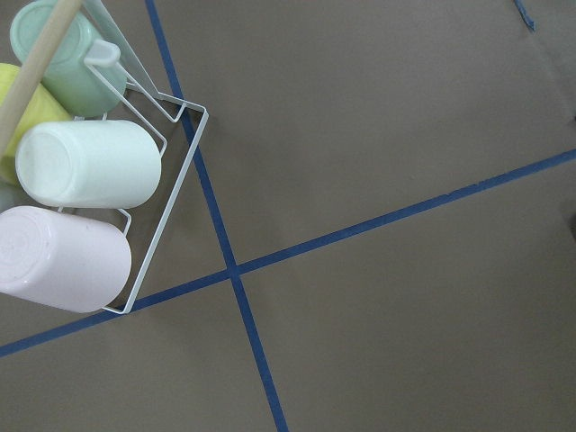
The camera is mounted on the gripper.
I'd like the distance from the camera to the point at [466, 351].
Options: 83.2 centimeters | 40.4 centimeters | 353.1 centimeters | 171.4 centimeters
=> 40.4 centimeters
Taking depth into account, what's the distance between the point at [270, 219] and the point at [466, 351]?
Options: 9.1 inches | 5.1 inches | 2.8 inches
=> 9.1 inches
